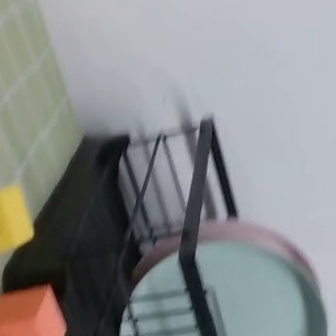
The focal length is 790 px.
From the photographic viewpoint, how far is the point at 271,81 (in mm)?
759

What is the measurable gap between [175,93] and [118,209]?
0.419ft

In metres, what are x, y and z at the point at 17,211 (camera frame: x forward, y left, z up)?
(0.494, 0.091, -0.027)

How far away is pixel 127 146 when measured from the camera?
78.4 cm

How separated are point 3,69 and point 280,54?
0.867 feet

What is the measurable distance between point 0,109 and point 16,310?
0.168 m

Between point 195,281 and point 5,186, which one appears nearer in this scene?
point 195,281

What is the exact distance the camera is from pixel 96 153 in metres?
0.743

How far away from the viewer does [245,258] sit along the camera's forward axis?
682 mm

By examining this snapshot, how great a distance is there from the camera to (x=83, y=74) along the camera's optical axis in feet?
2.545

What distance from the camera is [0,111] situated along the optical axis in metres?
0.605

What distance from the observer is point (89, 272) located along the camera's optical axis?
64.7 cm

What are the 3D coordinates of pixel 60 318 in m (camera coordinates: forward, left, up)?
(0.527, 0.070, -0.099)

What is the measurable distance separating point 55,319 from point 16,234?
6.9 centimetres

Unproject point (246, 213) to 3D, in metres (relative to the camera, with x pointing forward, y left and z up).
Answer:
(0.807, -0.080, -0.047)

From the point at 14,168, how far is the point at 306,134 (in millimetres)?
302

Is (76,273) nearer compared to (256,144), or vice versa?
(76,273)

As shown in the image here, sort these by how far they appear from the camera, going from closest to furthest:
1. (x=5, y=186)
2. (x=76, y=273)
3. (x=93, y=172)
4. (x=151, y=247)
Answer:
(x=5, y=186), (x=76, y=273), (x=93, y=172), (x=151, y=247)

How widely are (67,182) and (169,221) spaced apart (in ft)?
0.536

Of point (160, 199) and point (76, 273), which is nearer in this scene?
point (76, 273)

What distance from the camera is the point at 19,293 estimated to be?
0.525 meters

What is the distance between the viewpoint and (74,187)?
2.212 feet

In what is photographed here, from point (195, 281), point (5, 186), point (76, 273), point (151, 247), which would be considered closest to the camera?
point (195, 281)
